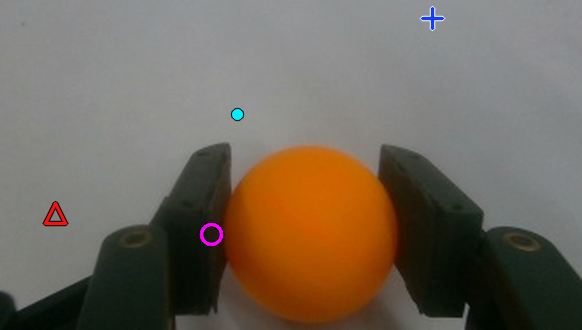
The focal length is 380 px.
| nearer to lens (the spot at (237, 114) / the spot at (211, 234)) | the spot at (211, 234) |
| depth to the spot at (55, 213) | 4.5 in |
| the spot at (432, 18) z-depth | 5.9 in |
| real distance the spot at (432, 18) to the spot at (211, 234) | 5.0 in |
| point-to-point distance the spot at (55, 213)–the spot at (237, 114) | 2.6 in |
